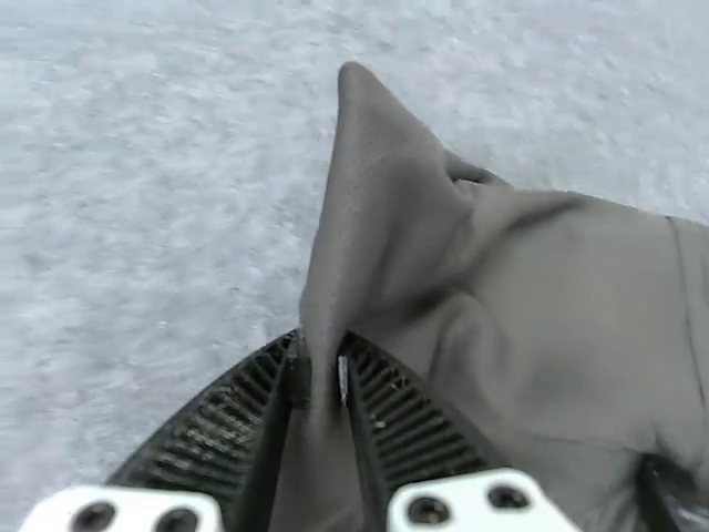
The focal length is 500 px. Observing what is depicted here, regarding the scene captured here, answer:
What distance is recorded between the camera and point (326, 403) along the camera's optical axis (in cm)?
12.9

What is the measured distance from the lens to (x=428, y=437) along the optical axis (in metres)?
0.086

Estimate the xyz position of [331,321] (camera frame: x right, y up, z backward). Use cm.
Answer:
(-0.2, -1.6, -12.9)

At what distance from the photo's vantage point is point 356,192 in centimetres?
13.6

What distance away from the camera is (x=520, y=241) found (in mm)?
201

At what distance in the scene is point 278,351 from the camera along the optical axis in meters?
0.120

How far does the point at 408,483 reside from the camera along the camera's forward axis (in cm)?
7.7

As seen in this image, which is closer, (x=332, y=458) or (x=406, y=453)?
(x=406, y=453)

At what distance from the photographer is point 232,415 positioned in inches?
3.71

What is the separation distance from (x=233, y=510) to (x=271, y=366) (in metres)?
0.042

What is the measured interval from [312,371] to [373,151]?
0.200 feet

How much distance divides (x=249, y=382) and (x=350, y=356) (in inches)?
1.05

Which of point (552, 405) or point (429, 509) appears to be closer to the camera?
point (429, 509)

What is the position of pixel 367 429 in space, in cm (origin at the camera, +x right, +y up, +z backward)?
(0.5, -3.1, -9.1)

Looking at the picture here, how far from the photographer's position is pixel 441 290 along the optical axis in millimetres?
185

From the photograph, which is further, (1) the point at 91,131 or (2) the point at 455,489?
(1) the point at 91,131

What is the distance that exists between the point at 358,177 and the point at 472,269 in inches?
3.02
